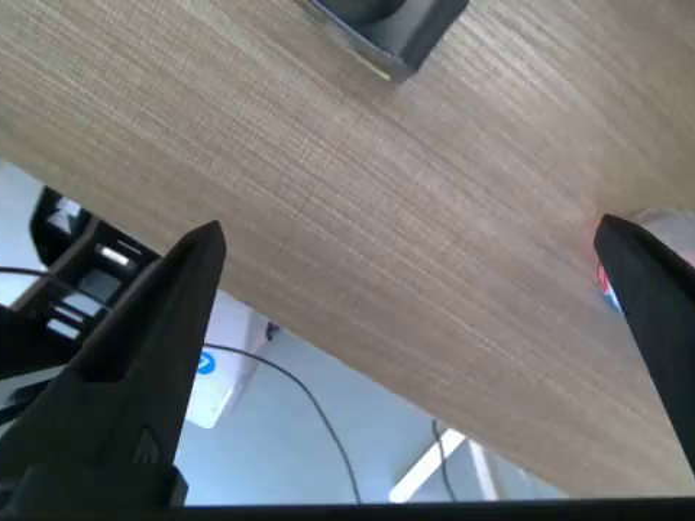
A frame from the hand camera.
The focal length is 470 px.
How far is the point at (323, 41) from where the picture was taken (centimetres)? Leave out the unit.
Answer: 23.1
Can you tell me which is farther away, the point at (301, 73) or the point at (296, 316)?
Answer: point at (296, 316)
i need the depth for the point at (165, 206)
In centimetres, please. Leave out the unit.
Answer: 25.9
Is the point at (608, 337) at less than 20 cm from the camera? (Y/N)
Answer: N
Say whether the point at (94, 52) is located less than 50 cm from the camera that shot this. (Y/N)
Answer: Y
